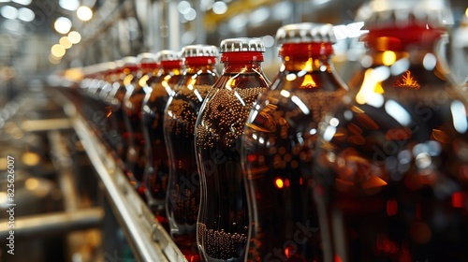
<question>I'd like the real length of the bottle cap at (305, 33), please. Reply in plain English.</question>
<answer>The overall length of the bottle cap at (305, 33) works out to 30 mm.</answer>
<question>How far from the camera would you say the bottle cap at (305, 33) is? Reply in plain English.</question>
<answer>The bottle cap at (305, 33) is at a depth of 417 mm.</answer>
